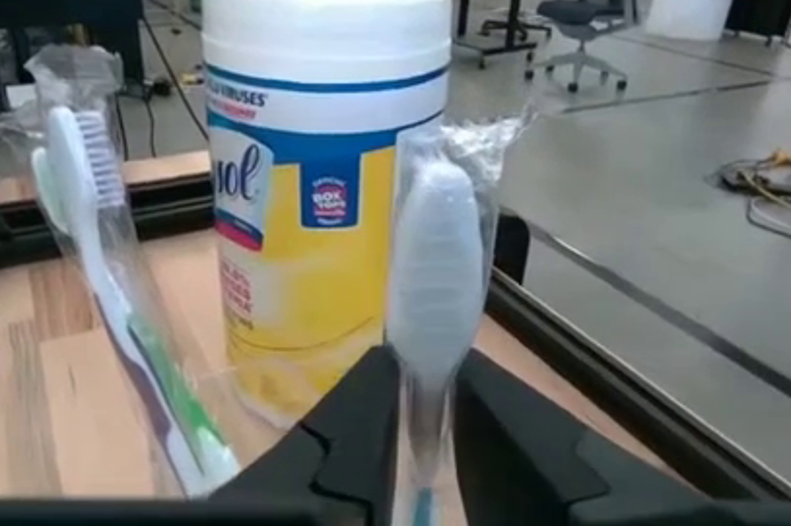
* **fingertip move to the wrapped white toothbrush seen at (436, 282):** right 0.0 inches / up 0.8 inches / back 0.5 inches
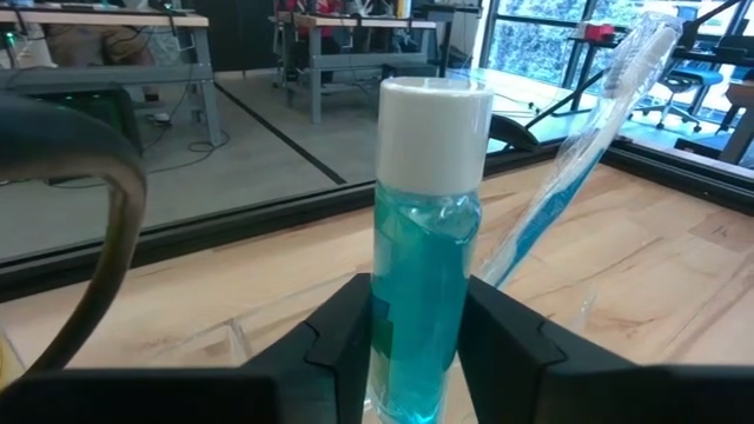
* **fingertip move to the wrapped blue toothbrush seen at (566, 187):** right 2.4 inches / up 0.6 inches / forward 1.7 inches
